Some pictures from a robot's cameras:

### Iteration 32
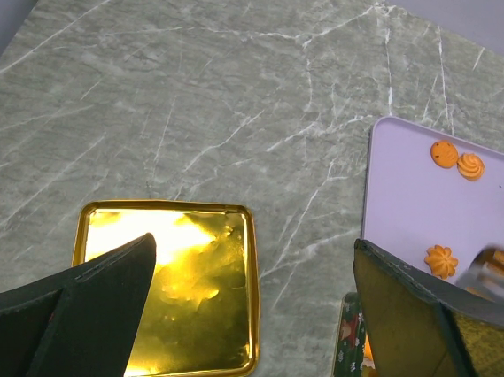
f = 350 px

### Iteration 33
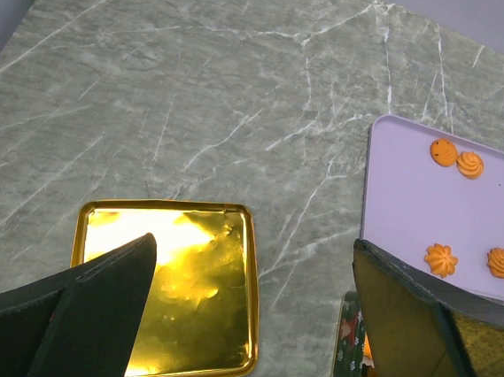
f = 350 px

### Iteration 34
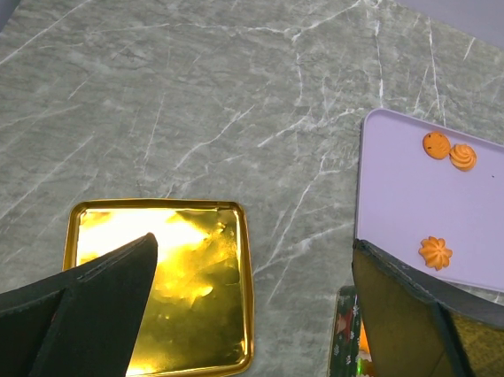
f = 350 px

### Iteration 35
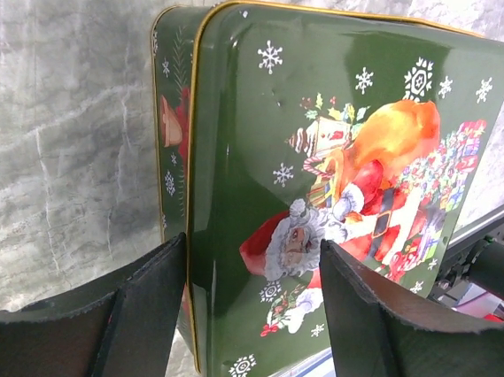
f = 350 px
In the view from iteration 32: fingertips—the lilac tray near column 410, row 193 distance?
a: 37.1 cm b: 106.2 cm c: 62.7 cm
a
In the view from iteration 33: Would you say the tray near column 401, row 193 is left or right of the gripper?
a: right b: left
a
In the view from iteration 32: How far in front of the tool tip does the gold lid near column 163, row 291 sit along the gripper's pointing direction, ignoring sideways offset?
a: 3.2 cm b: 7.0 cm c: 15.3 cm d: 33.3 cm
b
